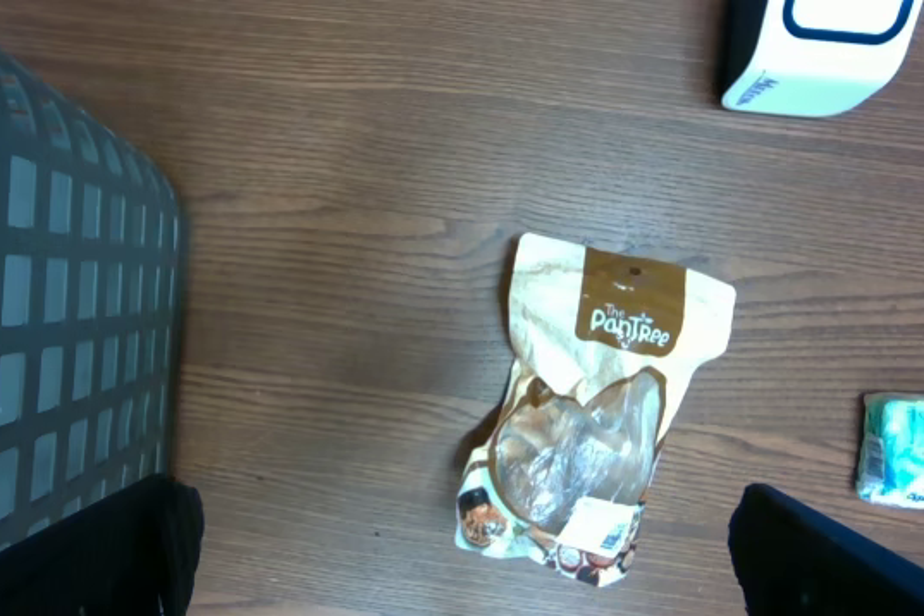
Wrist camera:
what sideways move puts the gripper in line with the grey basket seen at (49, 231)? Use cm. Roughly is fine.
Left by 16 centimeters
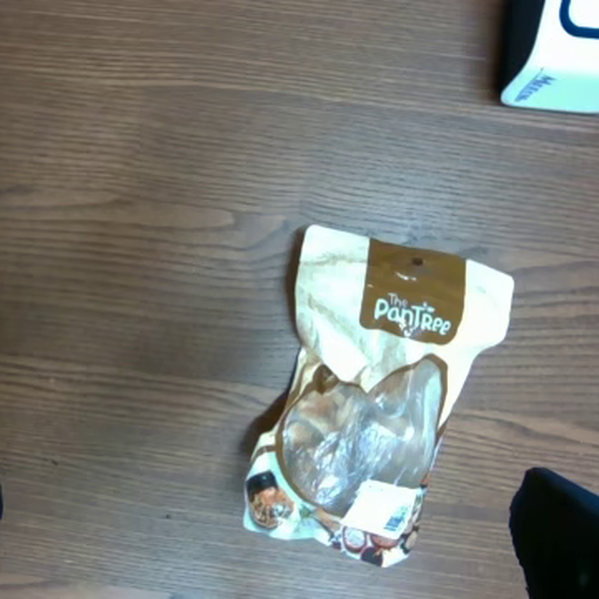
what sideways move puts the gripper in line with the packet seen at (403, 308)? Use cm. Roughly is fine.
Right by 10 centimeters
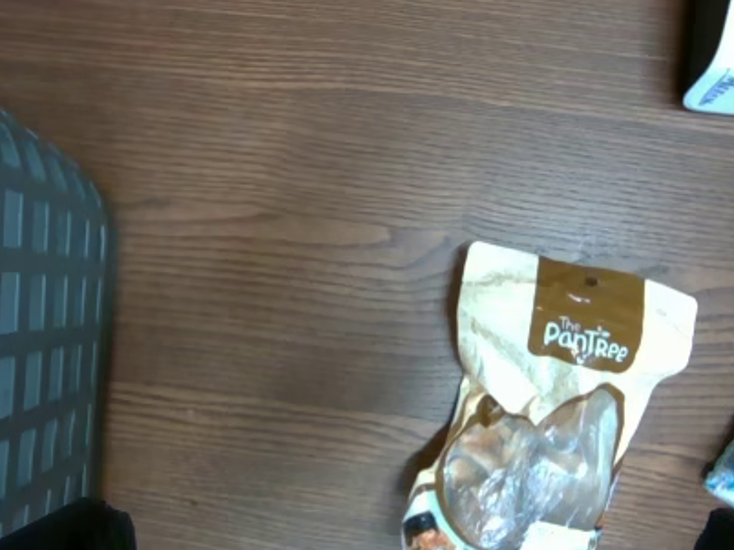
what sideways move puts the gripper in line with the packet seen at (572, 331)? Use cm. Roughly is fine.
Right by 10 centimeters
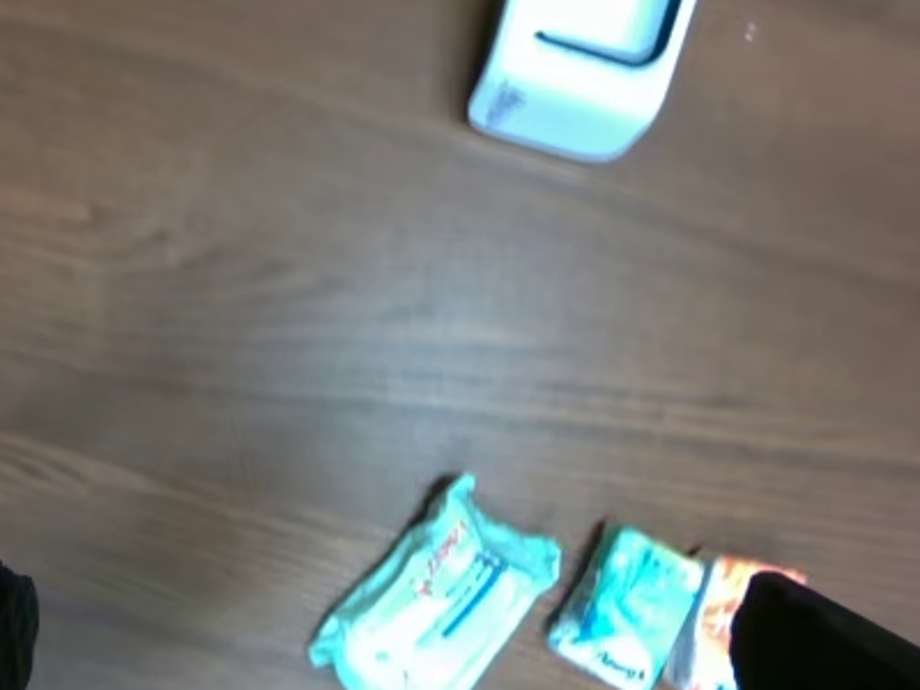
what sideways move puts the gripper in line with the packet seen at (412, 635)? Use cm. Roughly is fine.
Right by 2 centimeters
